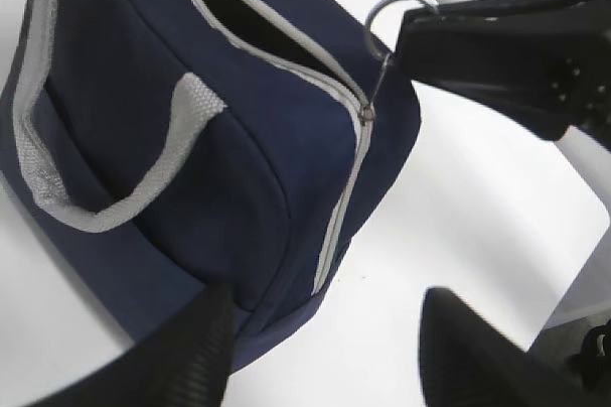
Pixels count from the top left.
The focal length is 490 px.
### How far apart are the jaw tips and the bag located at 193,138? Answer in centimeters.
10.4 cm

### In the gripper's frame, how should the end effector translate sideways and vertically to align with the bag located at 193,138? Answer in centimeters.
5.2 cm left and 2.7 cm up

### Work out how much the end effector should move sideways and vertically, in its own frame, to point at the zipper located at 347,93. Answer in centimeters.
0.8 cm right and 4.2 cm up

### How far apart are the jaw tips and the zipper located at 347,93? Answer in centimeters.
11.3 cm

